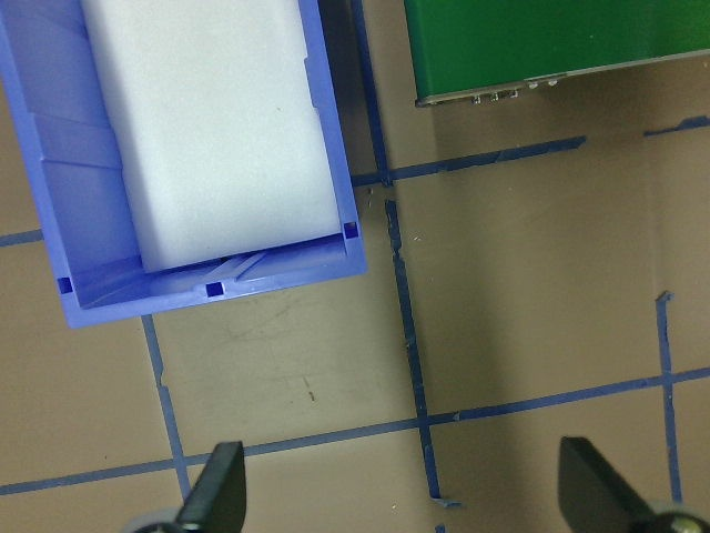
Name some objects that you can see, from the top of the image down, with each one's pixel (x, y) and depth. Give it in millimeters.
- green box: [460, 48], 376 mm
- white foam sheet: [214, 120], 419 mm
- blue plastic bin: [66, 136], 354 mm

